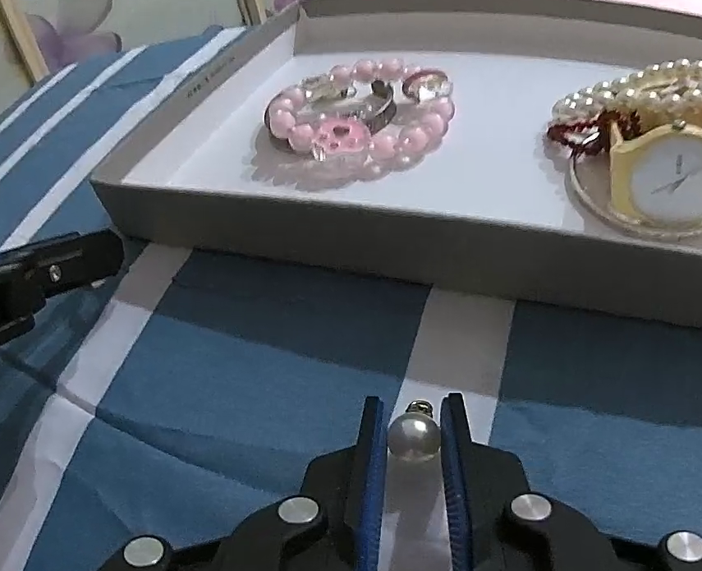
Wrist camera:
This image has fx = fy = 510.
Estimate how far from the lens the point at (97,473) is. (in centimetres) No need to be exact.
15
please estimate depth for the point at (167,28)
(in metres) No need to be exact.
1.16
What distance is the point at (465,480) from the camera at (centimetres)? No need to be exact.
8
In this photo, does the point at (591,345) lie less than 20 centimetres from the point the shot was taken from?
Yes.
